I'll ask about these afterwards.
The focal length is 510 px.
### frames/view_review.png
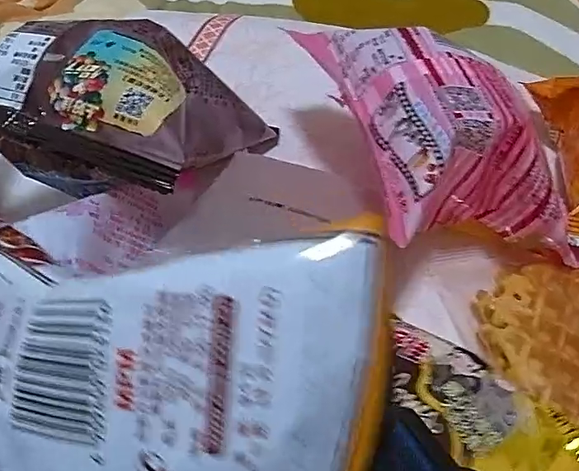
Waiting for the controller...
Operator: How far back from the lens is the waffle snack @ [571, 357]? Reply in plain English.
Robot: The estimated depth of the waffle snack @ [571, 357] from the camera is 17 cm.
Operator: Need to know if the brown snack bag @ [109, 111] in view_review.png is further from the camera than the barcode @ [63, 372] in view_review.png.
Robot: Yep
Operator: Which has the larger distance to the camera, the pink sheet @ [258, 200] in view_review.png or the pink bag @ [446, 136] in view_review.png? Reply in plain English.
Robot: For the pink sheet @ [258, 200] in view_review.png versus the pink bag @ [446, 136] in view_review.png, the deeper object is the pink sheet.
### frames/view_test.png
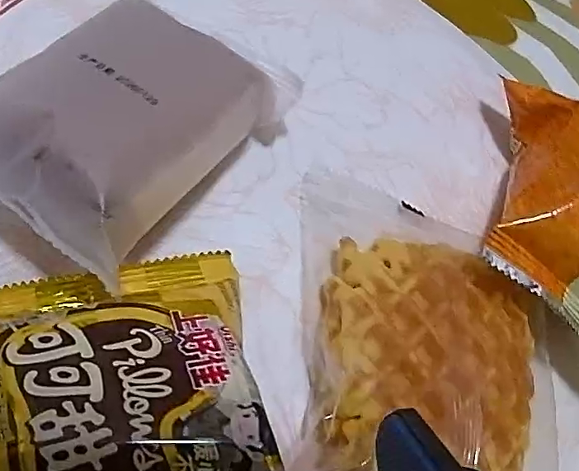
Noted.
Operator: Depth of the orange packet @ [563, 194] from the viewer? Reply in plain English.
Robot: The image puts the orange packet @ [563, 194] at a depth of 16 cm.
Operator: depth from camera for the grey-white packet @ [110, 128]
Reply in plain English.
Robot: Relative to the camera, the grey-white packet @ [110, 128] sits at a depth of 12 cm.
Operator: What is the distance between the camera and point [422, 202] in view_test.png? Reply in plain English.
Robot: The camera depth at point [422, 202] in view_test.png is 19 cm.
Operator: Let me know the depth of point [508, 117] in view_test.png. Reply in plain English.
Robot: The estimated depth of point [508, 117] in view_test.png from the camera is 23 cm.
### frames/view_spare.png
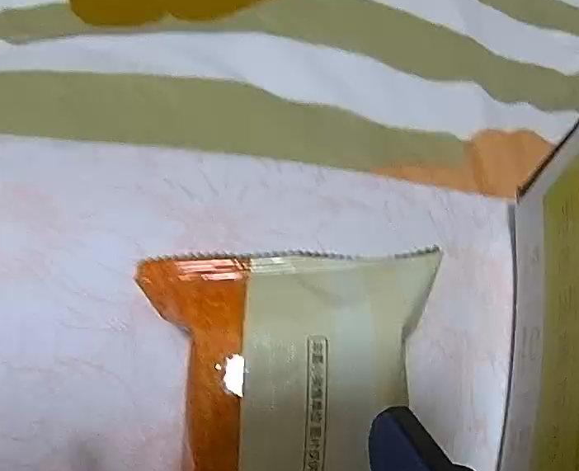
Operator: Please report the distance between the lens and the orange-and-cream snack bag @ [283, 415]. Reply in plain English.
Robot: Along the camera's viewing axis, the orange-and-cream snack bag @ [283, 415] is 13 cm out.
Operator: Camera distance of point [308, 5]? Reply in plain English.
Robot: Seen from the camera, point [308, 5] lies at a depth of 44 cm.
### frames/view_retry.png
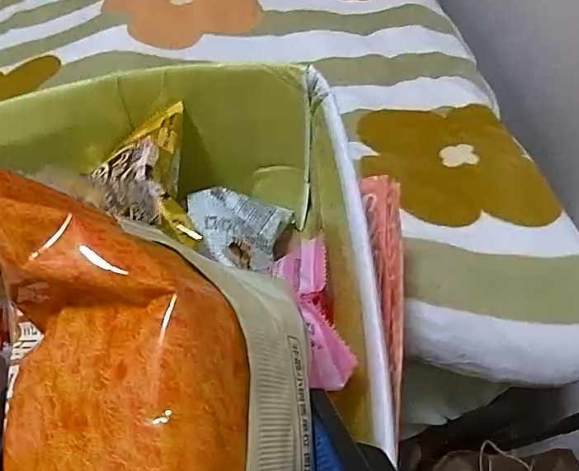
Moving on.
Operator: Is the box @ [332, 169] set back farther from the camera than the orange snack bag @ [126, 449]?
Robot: Yep
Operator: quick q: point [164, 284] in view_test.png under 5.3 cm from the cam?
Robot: Nope
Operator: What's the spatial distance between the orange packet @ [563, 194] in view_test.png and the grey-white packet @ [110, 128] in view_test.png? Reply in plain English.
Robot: From the orange packet @ [563, 194] in view_test.png to the grey-white packet @ [110, 128] in view_test.png it is 15 cm.
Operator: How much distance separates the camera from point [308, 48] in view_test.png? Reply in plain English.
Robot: In camera coordinates, point [308, 48] in view_test.png has a depth of 21 cm.
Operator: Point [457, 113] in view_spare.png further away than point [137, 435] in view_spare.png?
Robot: Yep
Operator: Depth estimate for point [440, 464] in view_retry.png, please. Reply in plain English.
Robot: The camera is separated from point [440, 464] in view_retry.png by 69 cm.
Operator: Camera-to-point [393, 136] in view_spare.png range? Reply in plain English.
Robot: Looking through the camera, point [393, 136] in view_spare.png is about 40 cm away.
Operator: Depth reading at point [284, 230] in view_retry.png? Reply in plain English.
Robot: Relative to the camera, point [284, 230] in view_retry.png sits at a depth of 34 cm.
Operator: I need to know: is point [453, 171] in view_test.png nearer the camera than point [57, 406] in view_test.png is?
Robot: Nope
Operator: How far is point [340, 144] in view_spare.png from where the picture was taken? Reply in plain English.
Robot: Relative to the camera, point [340, 144] in view_spare.png sits at a depth of 39 cm.
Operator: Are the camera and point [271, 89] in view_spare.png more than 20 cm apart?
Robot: Yep
